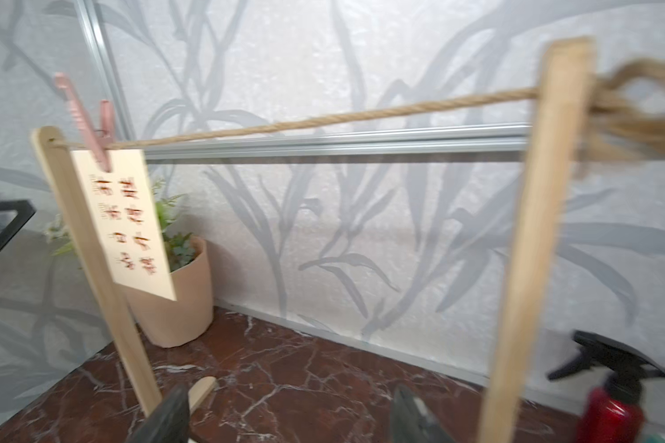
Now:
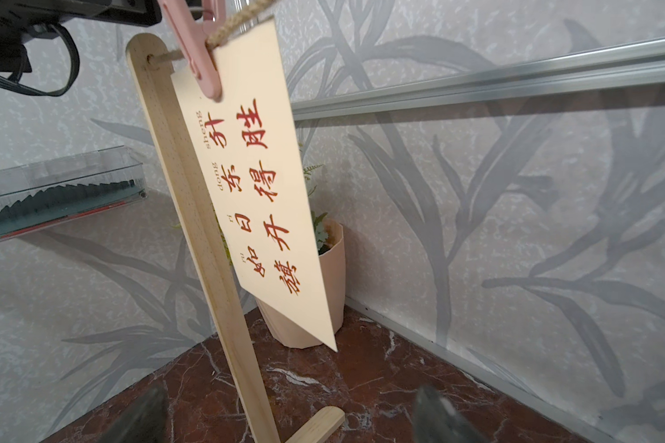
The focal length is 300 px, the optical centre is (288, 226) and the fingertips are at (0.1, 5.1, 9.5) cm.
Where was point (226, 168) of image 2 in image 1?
[109, 206]
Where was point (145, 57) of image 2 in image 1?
[48, 139]
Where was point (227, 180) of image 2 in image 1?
[110, 213]
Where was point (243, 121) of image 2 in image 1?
[123, 185]
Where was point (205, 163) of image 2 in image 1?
[94, 203]
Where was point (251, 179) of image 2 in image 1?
[126, 213]
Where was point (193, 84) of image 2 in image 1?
[91, 162]
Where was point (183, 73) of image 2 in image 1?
[79, 153]
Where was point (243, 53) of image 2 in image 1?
[126, 156]
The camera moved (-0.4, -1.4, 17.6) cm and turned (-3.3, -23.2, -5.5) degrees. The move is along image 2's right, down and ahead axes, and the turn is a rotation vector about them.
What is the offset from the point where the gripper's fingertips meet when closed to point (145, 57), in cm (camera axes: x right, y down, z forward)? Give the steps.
In image 1: (48, 139)
Lens distortion: small
Corrected for the turn = (48, 139) rotated by (3.3, 23.2, 5.5) degrees = (210, 125)
Disparity in y = 125 - 57 = 68 px
Pixels from centre = 125 - 226 = -101 px
Depth = (focal length × move down - pixels from centre × move ahead) / disparity = (300 × (-1.4) - (-101) × 17.6) / 68 = (-420 - (-1777.6)) / 68 = 1357.6 / 68 = 20.0 cm
Right of the camera ≈ -9.5 cm
Down from the camera ≈ -10.5 cm
Offset = (right, down, depth) - fingertips = (-9.5, -10.5, 20.0) - (0.1, 5.1, 9.5) = (-9.6, -15.6, 10.5) cm
Would the fingertips close on that exact spot? no
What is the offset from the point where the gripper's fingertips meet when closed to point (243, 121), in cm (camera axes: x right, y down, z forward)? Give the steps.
In image 1: (123, 185)
Lens distortion: small
Corrected for the turn = (123, 185) rotated by (3.3, 23.2, 5.5) degrees = (262, 164)
Disparity in y = 164 - 121 = 43 px
Pixels from centre = 164 - 226 = -62 px
Depth = (focal length × move down - pixels from centre × move ahead) / disparity = (300 × (-1.4) - (-62) × 17.6) / 43 = (-420 - (-1091.2)) / 43 = 671.2 / 43 = 15.6 cm
Right of the camera ≈ -2.3 cm
Down from the camera ≈ -5.1 cm
Offset = (right, down, depth) - fingertips = (-2.3, -5.1, 15.6) - (0.1, 5.1, 9.5) = (-2.4, -10.2, 6.1) cm
Would the fingertips close on that exact spot? no
